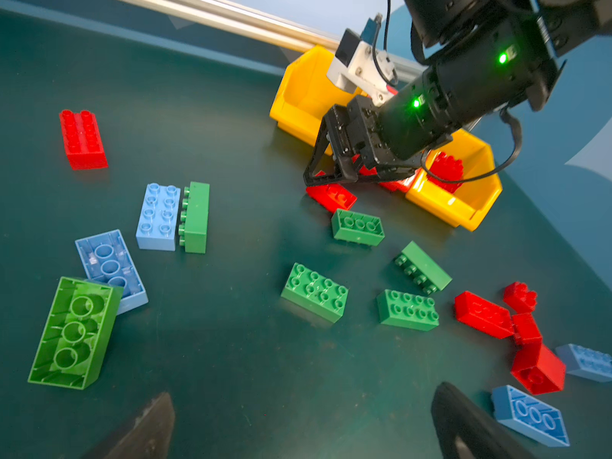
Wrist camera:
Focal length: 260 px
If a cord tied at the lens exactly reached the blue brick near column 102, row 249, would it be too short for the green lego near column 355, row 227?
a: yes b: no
a
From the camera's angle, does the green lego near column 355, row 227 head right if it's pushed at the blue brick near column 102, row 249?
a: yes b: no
b
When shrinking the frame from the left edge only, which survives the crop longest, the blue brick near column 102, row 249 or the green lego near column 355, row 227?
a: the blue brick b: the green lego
b
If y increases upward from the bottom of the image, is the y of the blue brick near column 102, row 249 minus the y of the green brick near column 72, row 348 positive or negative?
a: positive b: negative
a
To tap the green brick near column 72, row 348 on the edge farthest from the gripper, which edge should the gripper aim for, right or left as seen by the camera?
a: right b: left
b
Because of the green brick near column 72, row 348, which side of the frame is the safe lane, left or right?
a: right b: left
a
